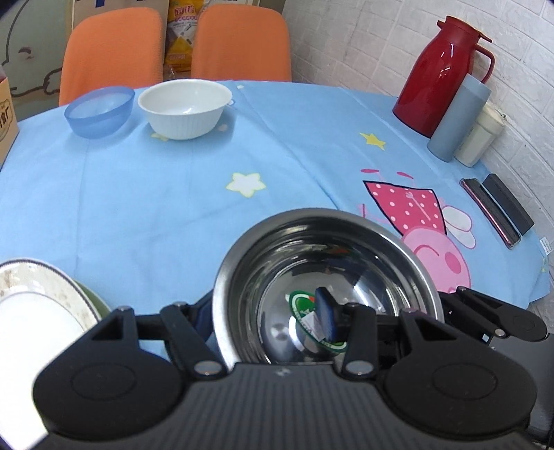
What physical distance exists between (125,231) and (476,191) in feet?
1.721

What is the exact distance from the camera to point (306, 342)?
147 mm

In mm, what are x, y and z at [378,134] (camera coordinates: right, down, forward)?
(162, -168, 413)

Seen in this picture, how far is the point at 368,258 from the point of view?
0.562 feet

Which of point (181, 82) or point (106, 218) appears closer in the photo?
point (106, 218)

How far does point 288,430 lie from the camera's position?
0.131 ft

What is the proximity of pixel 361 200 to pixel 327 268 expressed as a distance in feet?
0.419

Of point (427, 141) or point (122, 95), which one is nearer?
point (122, 95)

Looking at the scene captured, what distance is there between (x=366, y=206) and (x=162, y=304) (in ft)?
0.730

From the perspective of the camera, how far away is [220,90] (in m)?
0.289

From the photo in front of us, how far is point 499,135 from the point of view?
15.85 inches

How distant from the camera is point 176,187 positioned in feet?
0.748

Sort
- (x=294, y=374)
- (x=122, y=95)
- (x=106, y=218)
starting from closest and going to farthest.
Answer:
(x=294, y=374) → (x=106, y=218) → (x=122, y=95)

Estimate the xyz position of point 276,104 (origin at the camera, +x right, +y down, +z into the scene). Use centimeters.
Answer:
(-1.6, -20.6, 39.0)

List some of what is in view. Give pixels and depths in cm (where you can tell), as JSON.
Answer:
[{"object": "blue-grey cup", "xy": [459, 118], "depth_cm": 36.4}, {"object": "white bowl", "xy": [185, 107], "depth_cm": 30.3}, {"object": "patterned white plate", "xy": [38, 305]}, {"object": "phone", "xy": [488, 211], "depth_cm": 34.7}, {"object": "red thermos", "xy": [443, 73], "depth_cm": 38.9}, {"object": "blue plastic bowl", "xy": [99, 111]}]

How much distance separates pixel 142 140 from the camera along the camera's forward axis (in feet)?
0.862

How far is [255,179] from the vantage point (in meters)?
0.259

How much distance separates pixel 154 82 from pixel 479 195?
2.897ft
